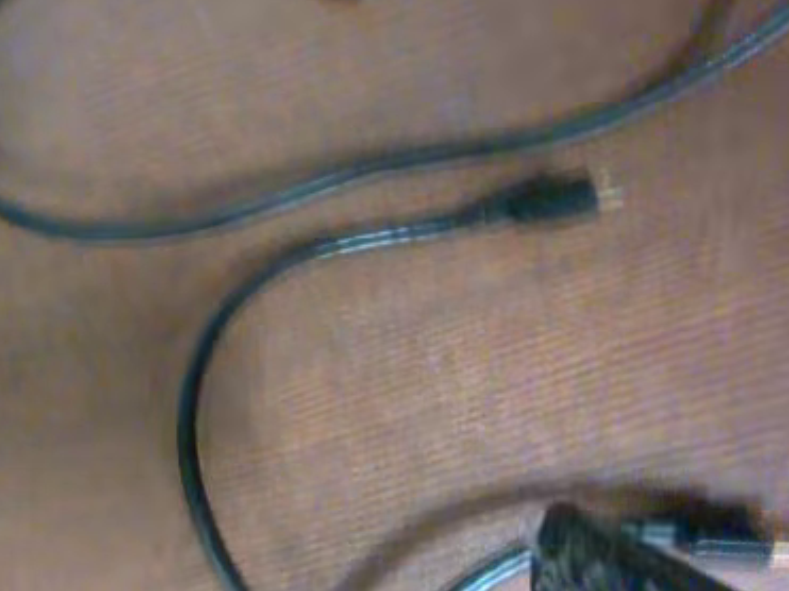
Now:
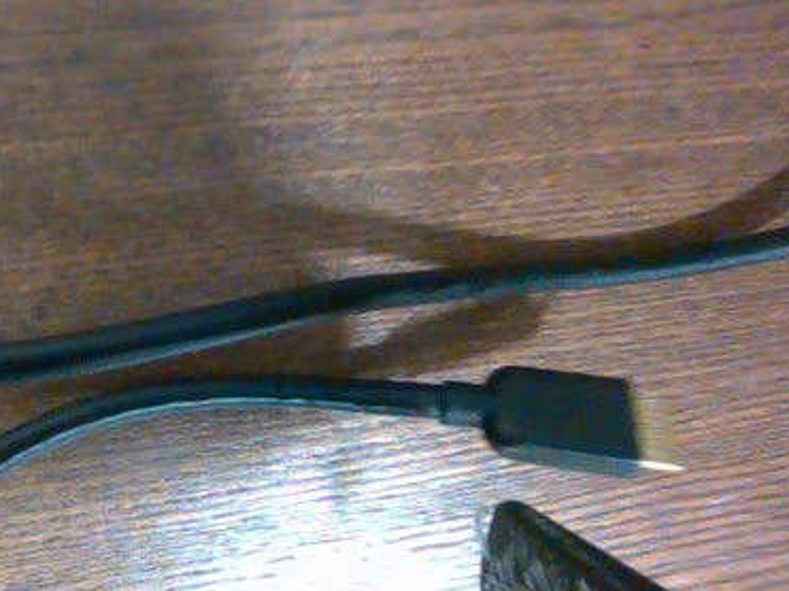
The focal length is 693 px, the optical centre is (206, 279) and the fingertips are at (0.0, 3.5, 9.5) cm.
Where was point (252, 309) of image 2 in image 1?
[330, 178]
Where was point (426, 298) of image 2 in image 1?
[451, 161]
